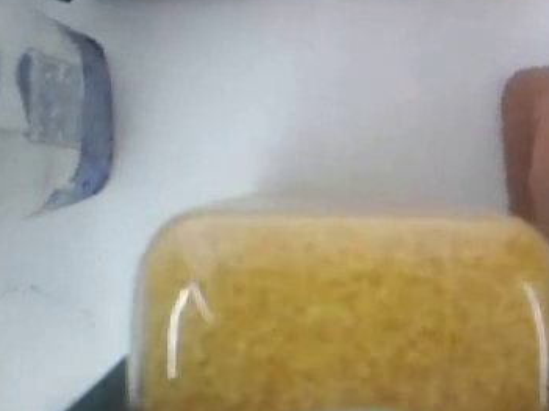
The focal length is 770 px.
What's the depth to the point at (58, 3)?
218 mm.
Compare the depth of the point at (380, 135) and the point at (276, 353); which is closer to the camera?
The point at (276, 353).
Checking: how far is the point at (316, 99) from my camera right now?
218 mm.
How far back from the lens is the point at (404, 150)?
218 mm.
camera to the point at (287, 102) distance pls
218 mm.
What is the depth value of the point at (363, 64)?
218 mm.
